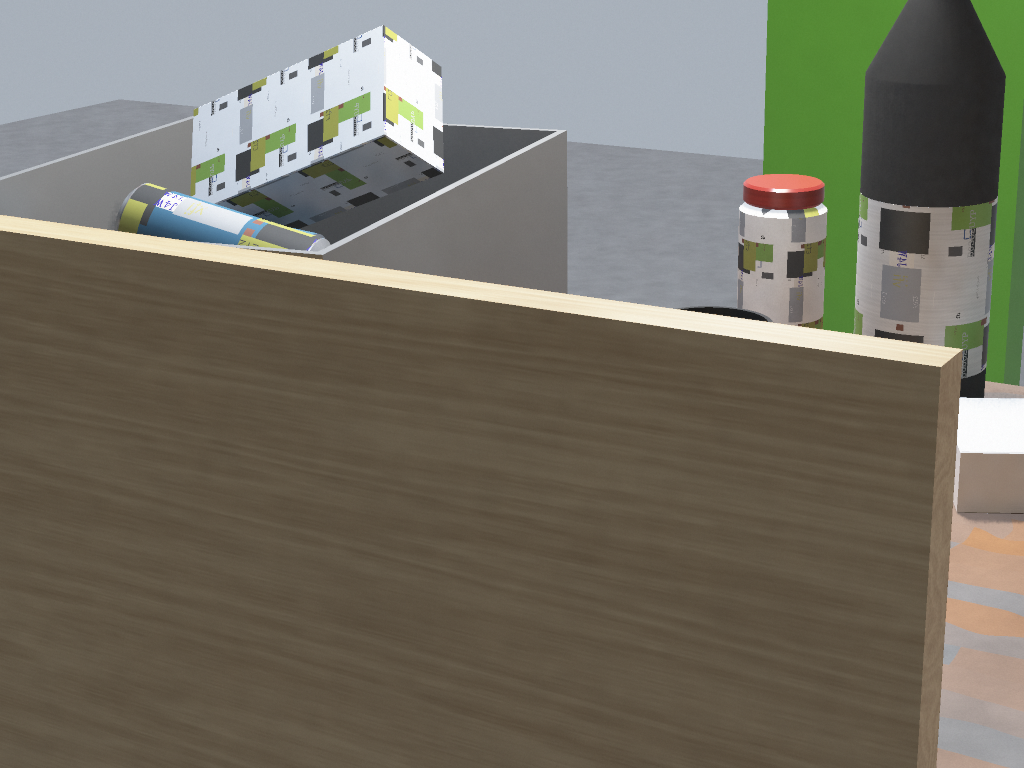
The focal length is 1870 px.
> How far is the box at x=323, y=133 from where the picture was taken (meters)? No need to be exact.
1.2 m
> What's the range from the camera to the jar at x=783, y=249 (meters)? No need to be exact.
1.3 m
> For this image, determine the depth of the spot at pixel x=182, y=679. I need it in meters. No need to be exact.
0.7 m
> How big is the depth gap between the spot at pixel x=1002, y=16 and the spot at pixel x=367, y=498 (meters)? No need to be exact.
1.8 m
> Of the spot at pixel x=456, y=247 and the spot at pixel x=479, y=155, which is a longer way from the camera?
the spot at pixel x=479, y=155
